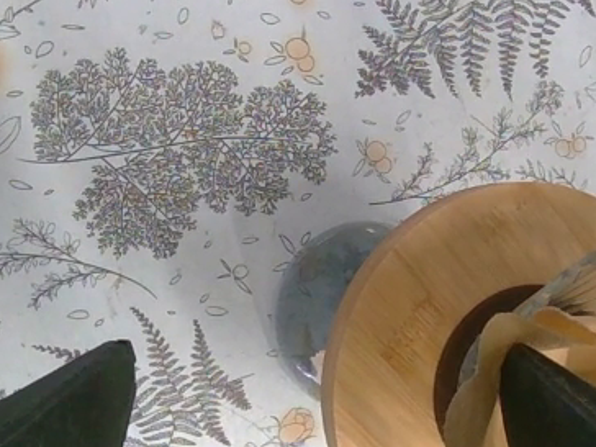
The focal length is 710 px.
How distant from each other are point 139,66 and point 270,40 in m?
0.059

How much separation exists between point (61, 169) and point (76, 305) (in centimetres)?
5.8

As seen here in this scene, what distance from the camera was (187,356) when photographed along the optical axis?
0.318m

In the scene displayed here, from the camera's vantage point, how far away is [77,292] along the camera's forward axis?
305 mm

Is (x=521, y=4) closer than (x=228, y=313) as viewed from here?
No

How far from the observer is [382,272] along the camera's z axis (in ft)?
0.618

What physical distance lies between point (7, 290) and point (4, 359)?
0.096 ft

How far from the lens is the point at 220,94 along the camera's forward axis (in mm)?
319

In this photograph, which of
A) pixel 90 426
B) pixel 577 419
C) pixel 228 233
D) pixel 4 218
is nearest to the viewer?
pixel 577 419

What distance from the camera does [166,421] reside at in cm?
31.6

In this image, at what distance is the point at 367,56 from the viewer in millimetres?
336

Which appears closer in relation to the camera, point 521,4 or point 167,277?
point 167,277

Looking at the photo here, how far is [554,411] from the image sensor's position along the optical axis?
0.362 feet

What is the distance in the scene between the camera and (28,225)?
0.981 ft

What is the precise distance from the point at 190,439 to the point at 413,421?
0.513 ft

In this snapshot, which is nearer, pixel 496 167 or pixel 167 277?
pixel 167 277

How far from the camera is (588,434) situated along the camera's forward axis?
3.77 inches

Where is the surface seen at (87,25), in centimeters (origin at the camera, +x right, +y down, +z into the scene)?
(-8.8, -8.3, 30.3)

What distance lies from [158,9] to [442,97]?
0.457 feet

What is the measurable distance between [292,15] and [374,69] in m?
0.046

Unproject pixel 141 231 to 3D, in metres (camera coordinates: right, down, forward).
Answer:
(-0.068, 0.004, 0.311)

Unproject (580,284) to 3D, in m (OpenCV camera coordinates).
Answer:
(0.058, 0.012, 0.142)

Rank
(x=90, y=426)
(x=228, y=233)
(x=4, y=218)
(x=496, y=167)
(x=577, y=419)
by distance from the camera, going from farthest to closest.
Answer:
(x=496, y=167) → (x=228, y=233) → (x=4, y=218) → (x=90, y=426) → (x=577, y=419)
